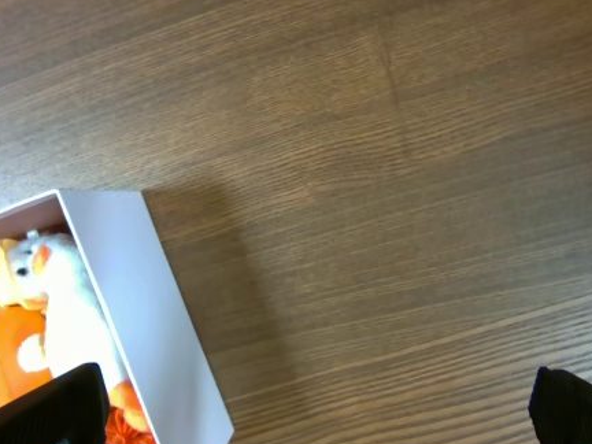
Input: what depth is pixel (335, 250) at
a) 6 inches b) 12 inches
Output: b)
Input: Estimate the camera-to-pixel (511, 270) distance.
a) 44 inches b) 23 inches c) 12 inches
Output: c)
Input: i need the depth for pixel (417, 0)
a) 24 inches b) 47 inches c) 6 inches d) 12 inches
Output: d)
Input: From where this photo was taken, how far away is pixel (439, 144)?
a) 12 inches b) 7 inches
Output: a)
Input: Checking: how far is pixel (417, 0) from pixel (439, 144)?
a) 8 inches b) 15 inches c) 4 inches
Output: c)
